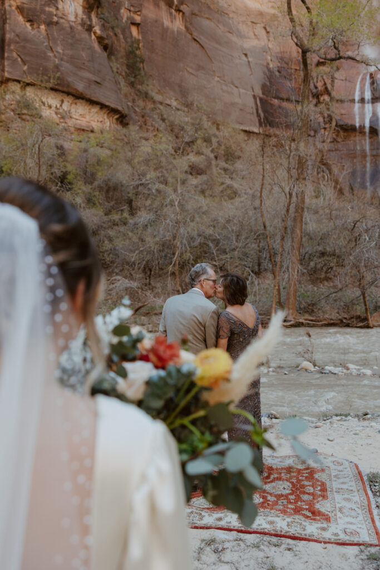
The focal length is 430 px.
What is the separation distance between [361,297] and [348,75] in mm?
19740

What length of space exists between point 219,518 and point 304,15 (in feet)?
53.8

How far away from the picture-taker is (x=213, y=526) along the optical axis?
3068 mm

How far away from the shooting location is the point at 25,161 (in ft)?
52.2

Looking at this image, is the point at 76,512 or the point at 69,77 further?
the point at 69,77

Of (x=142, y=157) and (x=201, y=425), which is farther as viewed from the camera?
(x=142, y=157)

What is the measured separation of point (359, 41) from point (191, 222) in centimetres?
847

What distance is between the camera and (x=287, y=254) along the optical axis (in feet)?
52.0

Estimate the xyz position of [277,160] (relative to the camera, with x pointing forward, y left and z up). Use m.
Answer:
(15.66, -3.22, 4.60)

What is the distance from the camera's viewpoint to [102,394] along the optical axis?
3.42 feet

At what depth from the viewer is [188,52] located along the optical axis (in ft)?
87.5

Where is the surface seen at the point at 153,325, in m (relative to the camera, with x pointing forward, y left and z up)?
(13.63, 1.16, -1.29)

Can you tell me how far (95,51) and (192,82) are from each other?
7.39m

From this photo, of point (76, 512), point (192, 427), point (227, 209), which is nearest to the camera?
point (76, 512)

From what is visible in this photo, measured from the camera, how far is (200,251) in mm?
17672

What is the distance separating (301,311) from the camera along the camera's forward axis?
1572cm

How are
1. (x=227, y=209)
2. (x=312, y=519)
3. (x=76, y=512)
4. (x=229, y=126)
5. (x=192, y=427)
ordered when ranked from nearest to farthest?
(x=76, y=512) → (x=192, y=427) → (x=312, y=519) → (x=227, y=209) → (x=229, y=126)

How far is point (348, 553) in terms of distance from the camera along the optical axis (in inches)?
107

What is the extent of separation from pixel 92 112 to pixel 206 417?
22.6m

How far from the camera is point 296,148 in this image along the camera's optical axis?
1441 centimetres

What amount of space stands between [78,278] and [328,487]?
3.62 meters

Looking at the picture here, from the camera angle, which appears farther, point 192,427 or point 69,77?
point 69,77

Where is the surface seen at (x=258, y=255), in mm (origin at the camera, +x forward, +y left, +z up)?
(17203, -2766, 1181)
